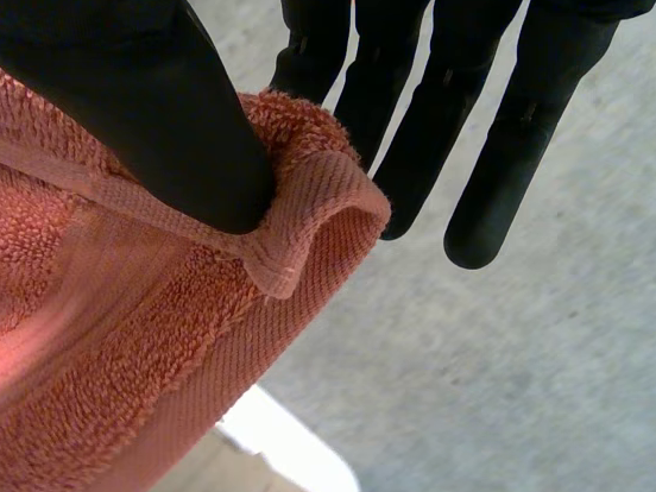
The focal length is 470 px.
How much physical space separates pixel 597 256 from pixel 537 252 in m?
0.07

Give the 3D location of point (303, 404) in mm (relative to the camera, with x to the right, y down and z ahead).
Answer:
(-38, 244, 716)

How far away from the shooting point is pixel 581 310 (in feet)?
1.98

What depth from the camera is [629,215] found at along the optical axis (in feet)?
1.83

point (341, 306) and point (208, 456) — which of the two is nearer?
point (208, 456)

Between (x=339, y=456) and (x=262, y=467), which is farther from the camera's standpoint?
(x=339, y=456)

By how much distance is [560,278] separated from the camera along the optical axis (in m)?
0.60

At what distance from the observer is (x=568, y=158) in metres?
0.55

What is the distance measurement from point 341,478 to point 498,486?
23.8cm

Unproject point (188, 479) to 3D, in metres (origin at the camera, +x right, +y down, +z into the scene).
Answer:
(-0.123, 0.206, 0.407)

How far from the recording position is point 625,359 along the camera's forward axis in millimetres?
611

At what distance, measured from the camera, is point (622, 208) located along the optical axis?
0.56m

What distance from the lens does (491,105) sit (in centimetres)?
56.1

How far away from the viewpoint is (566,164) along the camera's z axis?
1.818 feet

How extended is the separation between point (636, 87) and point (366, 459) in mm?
617

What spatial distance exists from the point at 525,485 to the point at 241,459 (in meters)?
0.46

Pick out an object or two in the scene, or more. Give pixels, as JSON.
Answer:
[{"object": "towel", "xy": [93, 364]}]
